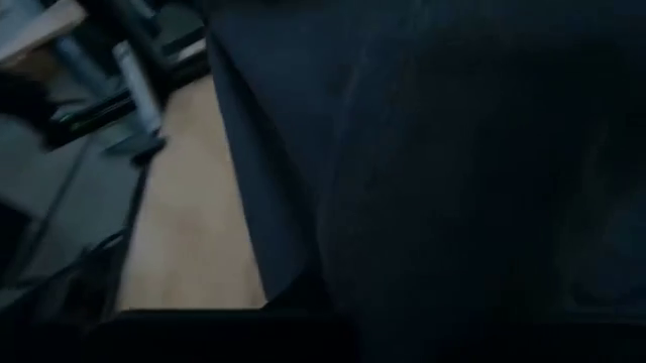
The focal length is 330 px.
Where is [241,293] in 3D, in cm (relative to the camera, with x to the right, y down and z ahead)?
(-7.3, 9.5, 28.3)

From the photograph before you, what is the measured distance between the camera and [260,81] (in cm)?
17.2

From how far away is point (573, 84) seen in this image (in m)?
0.12

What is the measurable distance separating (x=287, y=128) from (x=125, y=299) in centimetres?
28.6

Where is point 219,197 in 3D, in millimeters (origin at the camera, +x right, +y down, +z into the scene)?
(-120, 15, 372)

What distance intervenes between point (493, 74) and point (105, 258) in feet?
1.36

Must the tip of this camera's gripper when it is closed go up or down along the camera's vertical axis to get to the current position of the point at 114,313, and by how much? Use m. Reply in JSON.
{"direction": "down", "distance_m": 0.109}

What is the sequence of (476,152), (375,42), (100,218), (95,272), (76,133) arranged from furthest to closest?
(76,133) → (100,218) → (95,272) → (375,42) → (476,152)

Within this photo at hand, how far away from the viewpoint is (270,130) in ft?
0.54

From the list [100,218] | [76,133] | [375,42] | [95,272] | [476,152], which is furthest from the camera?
[76,133]

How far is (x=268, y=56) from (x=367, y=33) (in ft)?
0.18

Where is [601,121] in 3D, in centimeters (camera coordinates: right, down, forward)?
(9.7, -2.2, 11.5)

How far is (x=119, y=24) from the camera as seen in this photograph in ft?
1.64

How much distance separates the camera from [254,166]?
16.2 centimetres

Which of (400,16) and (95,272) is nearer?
(400,16)

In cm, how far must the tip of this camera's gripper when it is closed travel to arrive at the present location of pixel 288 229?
4.2

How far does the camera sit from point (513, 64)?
12.0 cm

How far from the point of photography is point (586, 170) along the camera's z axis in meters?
0.12

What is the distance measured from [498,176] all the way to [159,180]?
1.410 feet

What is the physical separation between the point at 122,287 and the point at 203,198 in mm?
122

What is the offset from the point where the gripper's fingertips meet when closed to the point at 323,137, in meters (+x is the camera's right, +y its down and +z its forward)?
(-0.012, -0.039, 0.040)

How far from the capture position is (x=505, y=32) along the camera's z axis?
125mm

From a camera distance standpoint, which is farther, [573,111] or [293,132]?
[293,132]

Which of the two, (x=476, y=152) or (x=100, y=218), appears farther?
(x=100, y=218)

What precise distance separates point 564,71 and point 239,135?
0.467 feet

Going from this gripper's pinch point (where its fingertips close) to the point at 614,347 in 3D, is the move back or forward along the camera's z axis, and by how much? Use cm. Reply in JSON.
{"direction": "back", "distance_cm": 7.3}

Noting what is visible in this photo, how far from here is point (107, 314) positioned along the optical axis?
321 millimetres
